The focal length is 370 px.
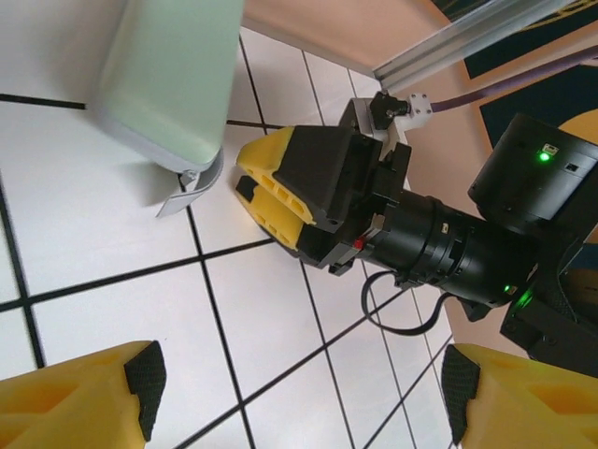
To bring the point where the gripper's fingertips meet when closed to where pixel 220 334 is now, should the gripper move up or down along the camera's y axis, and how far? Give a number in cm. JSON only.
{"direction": "down", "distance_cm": 3.7}

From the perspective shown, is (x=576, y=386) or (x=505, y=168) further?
(x=505, y=168)

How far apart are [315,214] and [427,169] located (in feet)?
1.501

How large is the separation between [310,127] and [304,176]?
1.21 inches

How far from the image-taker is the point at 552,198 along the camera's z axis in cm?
21.6

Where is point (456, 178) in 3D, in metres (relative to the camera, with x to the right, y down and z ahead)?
(0.255, -0.078, 0.591)

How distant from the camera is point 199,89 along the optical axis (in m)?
0.222

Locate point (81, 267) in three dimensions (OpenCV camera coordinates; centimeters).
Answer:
(-11.1, 2.1, 18.9)

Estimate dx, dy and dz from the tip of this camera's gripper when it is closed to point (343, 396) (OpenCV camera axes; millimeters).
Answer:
(39, 114, 229)

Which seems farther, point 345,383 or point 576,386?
point 345,383

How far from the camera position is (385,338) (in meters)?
0.399

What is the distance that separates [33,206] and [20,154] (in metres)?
0.026

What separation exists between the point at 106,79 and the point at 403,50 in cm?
49.8

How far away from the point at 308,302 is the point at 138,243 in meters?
0.155

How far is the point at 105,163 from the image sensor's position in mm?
211

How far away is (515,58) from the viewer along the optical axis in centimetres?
52.3

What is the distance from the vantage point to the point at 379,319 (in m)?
0.400

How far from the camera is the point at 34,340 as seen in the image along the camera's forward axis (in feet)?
0.547

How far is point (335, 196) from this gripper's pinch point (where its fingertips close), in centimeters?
13.2

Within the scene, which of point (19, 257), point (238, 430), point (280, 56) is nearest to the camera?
point (19, 257)

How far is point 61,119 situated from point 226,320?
15.4 cm

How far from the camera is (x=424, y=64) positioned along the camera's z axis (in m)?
0.575

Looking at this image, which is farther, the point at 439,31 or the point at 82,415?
the point at 439,31

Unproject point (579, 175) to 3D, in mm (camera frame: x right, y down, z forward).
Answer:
(162, -29, 210)

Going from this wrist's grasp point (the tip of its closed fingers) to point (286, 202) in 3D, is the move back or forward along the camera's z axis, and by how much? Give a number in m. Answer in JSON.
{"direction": "forward", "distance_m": 0.131}

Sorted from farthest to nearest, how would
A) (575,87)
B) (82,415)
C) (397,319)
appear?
(575,87) → (397,319) → (82,415)

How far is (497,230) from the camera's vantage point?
0.242 meters
